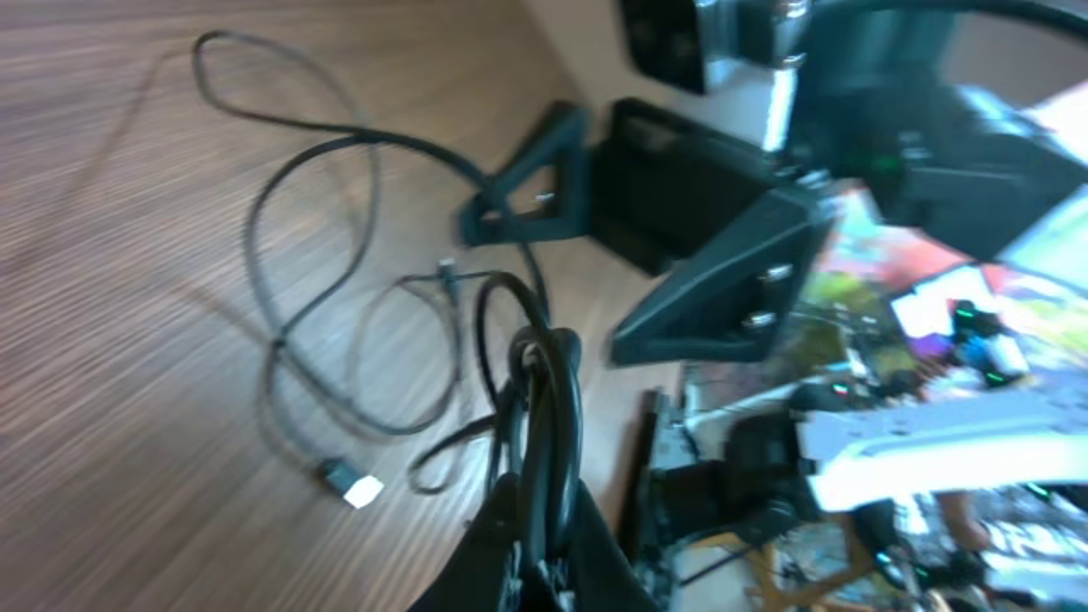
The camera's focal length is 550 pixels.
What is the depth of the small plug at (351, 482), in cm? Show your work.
True size ~ 3.5 cm
Edges: (324, 462), (373, 498)
Apparent size = sqrt((373 - 324)**2 + (498 - 462)**2) = 61 px
Depth = focal length * true size / apparent size = 550 * 3.5 / 61 = 31.6 cm
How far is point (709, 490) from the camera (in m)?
0.471
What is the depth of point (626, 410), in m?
0.579
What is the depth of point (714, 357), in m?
0.200
